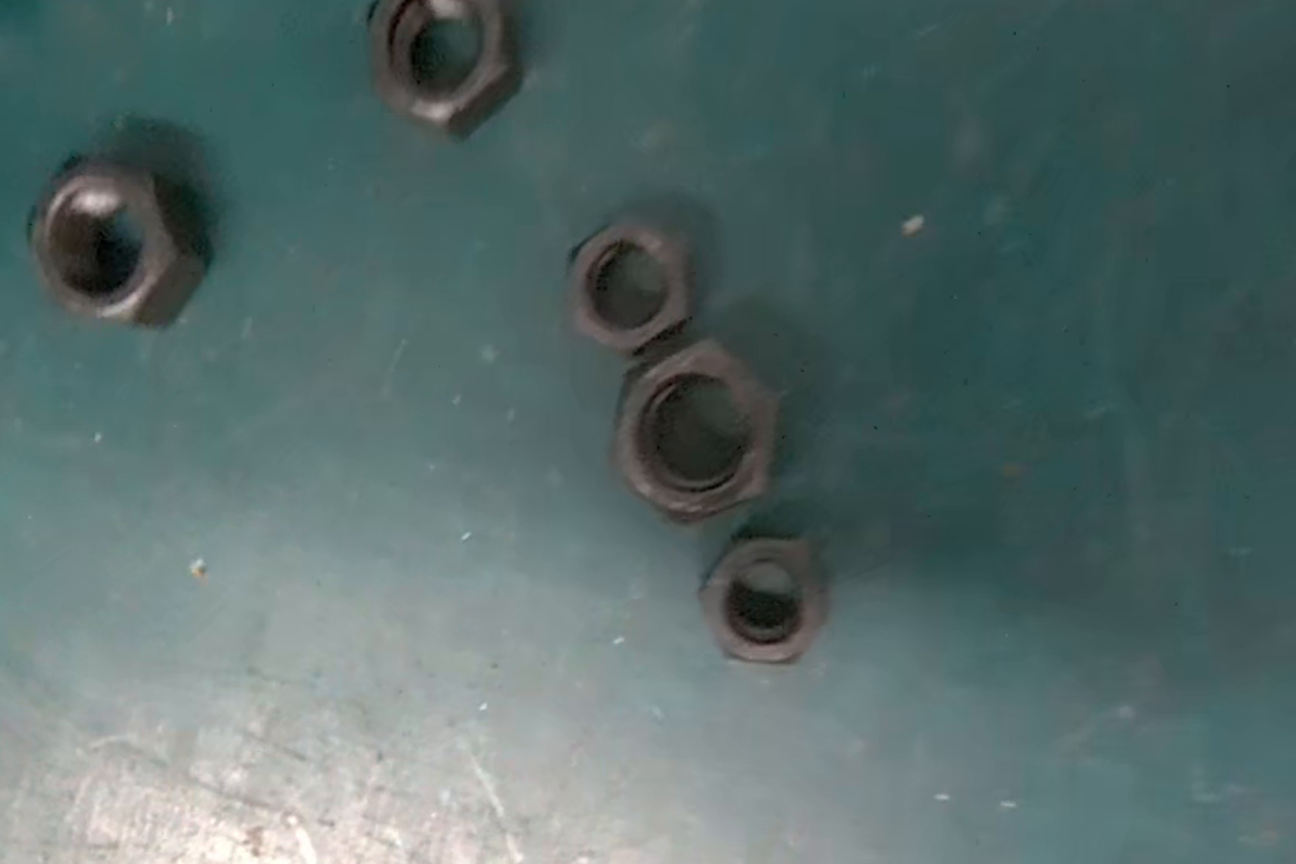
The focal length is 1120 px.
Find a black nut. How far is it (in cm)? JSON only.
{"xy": [446, 39], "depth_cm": 18.0}
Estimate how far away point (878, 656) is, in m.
0.18
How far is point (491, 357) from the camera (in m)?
0.18
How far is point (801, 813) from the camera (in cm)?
18.2
